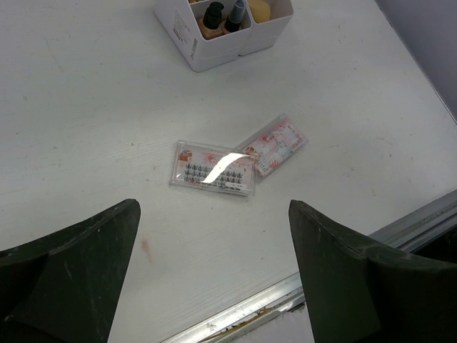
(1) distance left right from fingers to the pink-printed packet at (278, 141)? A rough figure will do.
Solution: 0.09 m to the right.
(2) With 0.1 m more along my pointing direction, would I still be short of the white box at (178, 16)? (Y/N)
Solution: Y.
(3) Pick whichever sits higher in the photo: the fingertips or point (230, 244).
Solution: The fingertips.
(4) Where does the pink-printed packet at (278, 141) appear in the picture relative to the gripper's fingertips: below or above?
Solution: Above.
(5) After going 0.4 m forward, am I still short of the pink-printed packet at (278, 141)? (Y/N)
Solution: N.
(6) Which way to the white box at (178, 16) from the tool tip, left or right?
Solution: Left.
